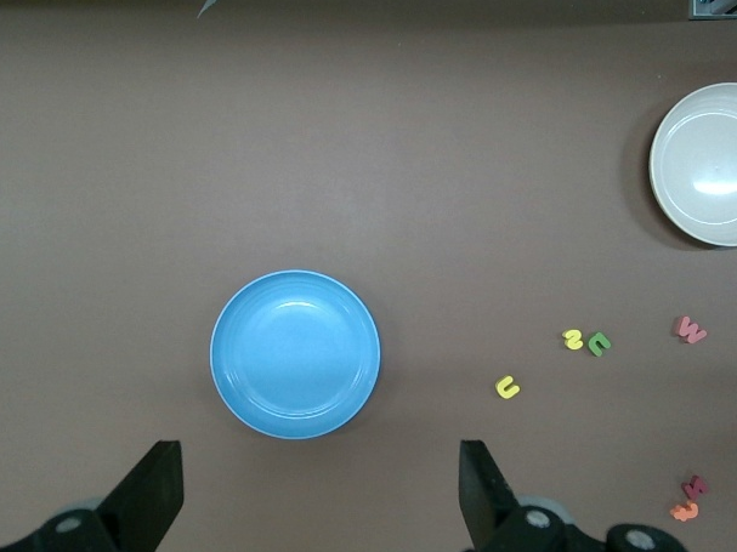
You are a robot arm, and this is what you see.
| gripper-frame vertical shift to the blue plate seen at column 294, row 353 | 7 cm down |
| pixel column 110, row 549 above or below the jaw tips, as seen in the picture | below |
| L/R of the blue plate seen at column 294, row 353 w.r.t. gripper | left |
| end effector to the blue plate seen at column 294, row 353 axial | 39 cm |
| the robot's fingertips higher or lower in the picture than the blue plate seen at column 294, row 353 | lower |
